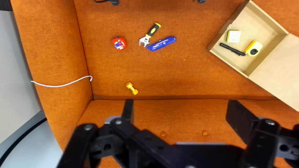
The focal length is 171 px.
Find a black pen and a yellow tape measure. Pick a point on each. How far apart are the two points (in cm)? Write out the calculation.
Black pen: at (232, 49), depth ~ 79.2 cm
Yellow tape measure: at (254, 48), depth ~ 78.0 cm
Difference across the image ~ 9.4 cm
Depth difference = 79.2 - 78.0 = 1.2 cm
Total distance = sqrt(difference across the image**2 + depth difference**2) = sqrt(9.4**2 + 1.2**2) = 9.5 cm
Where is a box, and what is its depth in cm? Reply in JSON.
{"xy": [252, 24], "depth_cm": 77.4}
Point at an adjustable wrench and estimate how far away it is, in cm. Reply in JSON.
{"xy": [151, 32], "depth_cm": 76.6}
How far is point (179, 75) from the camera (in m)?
0.861
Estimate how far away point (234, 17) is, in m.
0.737
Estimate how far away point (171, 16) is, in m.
0.761
